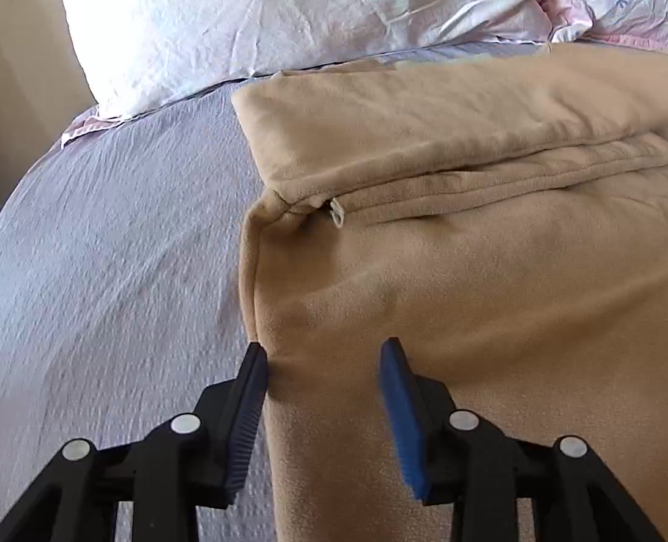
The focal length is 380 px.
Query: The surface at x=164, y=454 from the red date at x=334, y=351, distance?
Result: I can't see the red date here.
Query: Locate the tan garment and estimate the distance from the camera (centimetres).
Result: x=541, y=254, 14.3 cm
